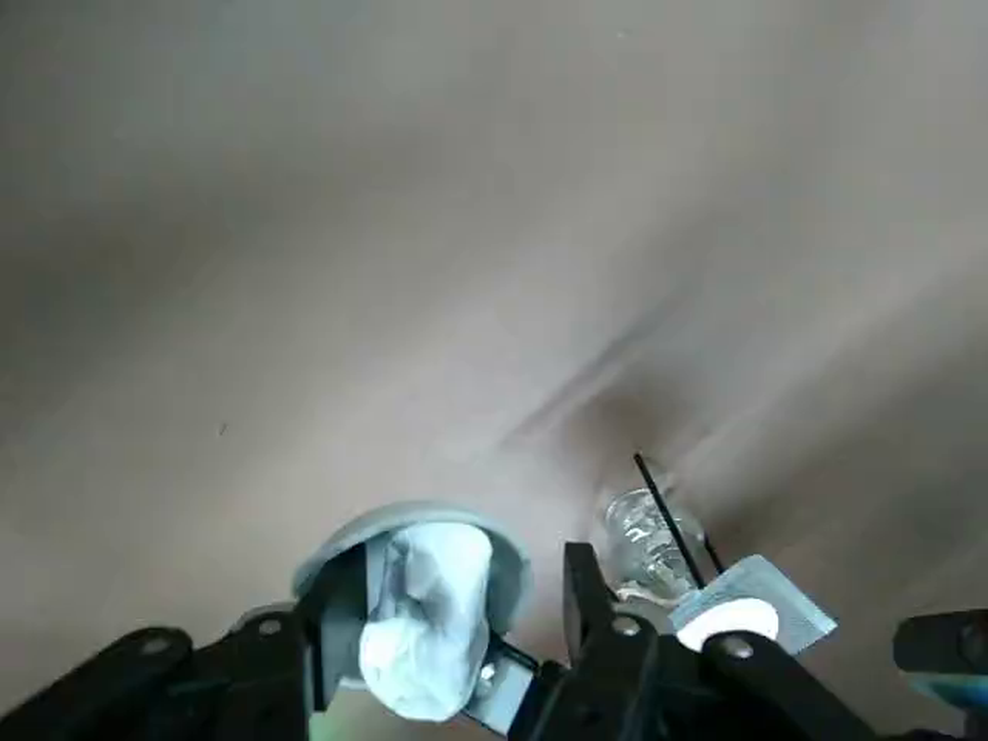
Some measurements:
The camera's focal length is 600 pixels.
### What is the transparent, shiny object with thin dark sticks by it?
It is a clear glass or plastic container, like a small jar.

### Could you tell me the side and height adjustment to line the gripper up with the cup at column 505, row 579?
1.1cm to the right; 1.0cm down

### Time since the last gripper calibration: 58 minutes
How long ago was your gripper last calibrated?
58 minutes ago

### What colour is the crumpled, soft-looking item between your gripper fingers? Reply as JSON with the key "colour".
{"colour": "white"}

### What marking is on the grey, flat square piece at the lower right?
A white rounded patch

